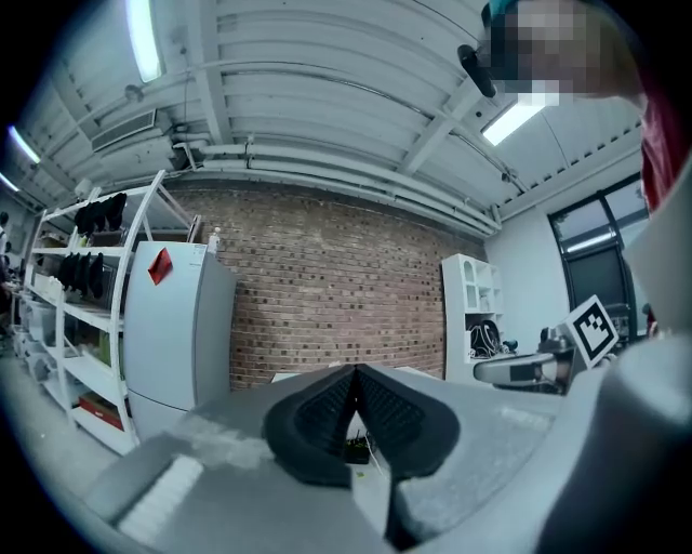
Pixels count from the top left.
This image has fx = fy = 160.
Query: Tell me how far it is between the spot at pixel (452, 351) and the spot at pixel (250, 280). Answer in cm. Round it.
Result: 202 centimetres
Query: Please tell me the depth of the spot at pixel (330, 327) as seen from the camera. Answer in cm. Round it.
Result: 131 centimetres
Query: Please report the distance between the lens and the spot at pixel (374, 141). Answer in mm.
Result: 1334 millimetres
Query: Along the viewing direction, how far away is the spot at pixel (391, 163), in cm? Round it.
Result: 157 centimetres
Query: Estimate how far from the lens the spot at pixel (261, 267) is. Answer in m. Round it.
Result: 1.26 metres
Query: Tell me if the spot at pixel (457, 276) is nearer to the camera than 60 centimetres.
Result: no
